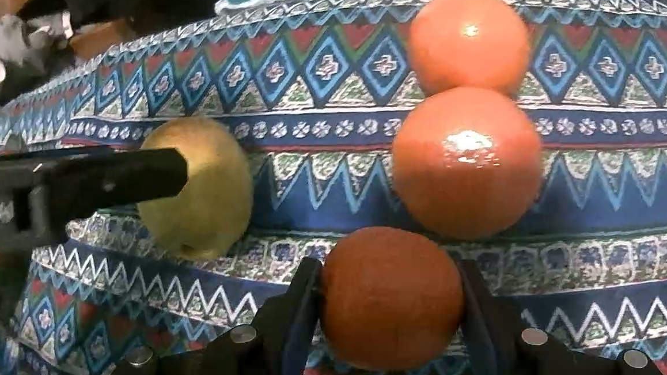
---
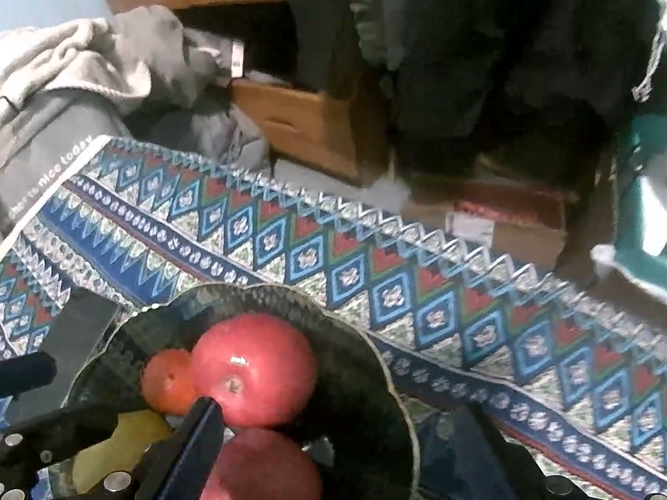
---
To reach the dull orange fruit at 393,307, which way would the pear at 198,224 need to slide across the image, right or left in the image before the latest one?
Right
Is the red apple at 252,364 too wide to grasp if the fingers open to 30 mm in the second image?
Yes
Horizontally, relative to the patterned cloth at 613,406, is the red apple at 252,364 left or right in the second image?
Left
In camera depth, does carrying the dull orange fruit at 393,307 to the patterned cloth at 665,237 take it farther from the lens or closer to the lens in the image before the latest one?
Farther
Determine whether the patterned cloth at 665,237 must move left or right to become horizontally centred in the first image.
Left
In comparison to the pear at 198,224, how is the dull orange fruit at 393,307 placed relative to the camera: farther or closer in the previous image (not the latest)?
Closer
